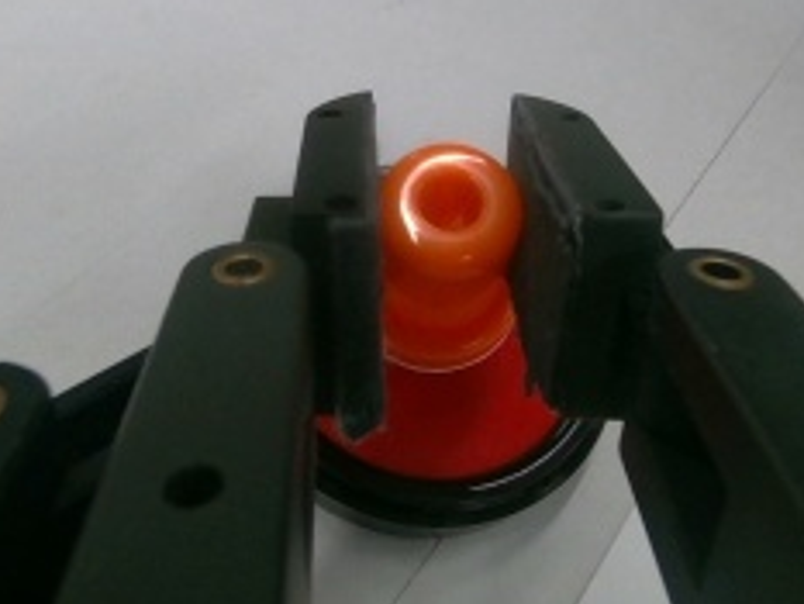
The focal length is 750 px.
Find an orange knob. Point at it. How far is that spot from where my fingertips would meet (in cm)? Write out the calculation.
Where the fingertips would meet: pixel (423, 199), depth ≈ 10.8 cm
Orange knob: pixel (446, 191), depth ≈ 10.0 cm
Forward = object depth - fingertip depth = 10.0 - 10.8 = -0.8 cm
Right of the fingertips ≈ 0.3 cm
Down from the fingertips ≈ -0.1 cm
Total distance = √(forward² + right² + down²) = √((-0.8)² + 0.3² + (-0.1)²) = 0.9 cm
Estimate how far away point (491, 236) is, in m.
0.097
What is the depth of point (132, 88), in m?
0.165
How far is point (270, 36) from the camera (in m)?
0.180
